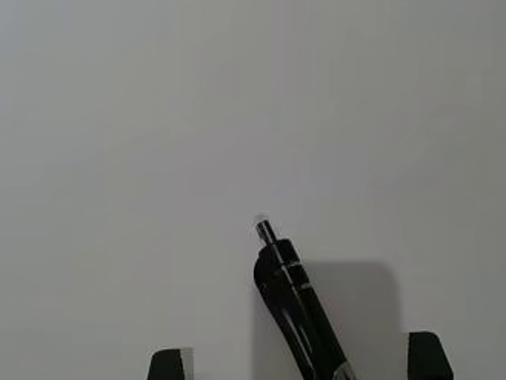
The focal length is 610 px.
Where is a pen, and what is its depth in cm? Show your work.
Location: (285, 286)
Edges: (300, 370), (342, 350)
Size in pixels = √((342 - 300)² + (370 - 350)²) = 47 px
Physical size ≈ 1.3 cm
Distance = focal length · physical size / size in pixels = 610 · 1.3 / 47 = 16.9 cm
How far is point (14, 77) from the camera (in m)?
0.22
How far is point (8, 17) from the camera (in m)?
0.23
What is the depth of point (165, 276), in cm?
19.5
